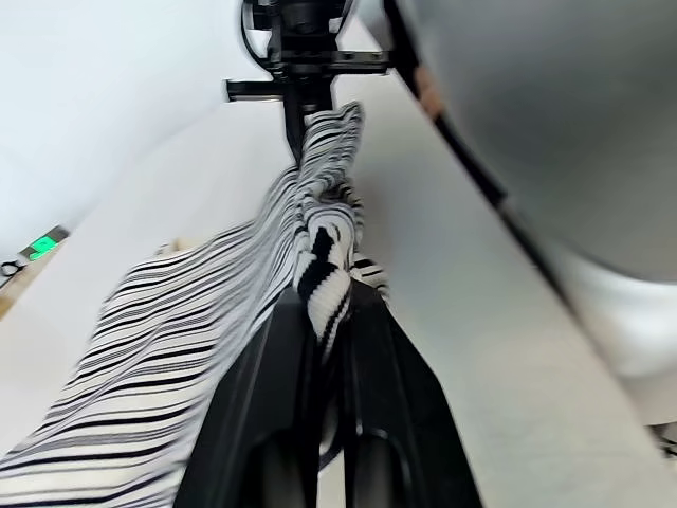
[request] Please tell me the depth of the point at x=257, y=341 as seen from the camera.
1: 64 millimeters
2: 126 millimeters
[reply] 1
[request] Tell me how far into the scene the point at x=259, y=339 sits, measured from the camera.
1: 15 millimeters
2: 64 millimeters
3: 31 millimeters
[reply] 2
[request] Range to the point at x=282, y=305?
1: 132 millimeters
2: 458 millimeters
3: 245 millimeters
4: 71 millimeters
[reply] 4
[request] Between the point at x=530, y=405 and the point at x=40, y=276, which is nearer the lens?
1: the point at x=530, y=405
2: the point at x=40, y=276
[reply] 1
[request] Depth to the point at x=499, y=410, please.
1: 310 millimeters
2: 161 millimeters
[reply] 2
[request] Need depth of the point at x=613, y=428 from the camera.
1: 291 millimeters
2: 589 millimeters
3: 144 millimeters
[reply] 3
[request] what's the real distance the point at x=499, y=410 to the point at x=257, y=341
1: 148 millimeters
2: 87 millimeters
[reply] 1
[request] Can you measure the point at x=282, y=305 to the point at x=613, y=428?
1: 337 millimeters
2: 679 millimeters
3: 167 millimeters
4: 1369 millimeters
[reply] 3
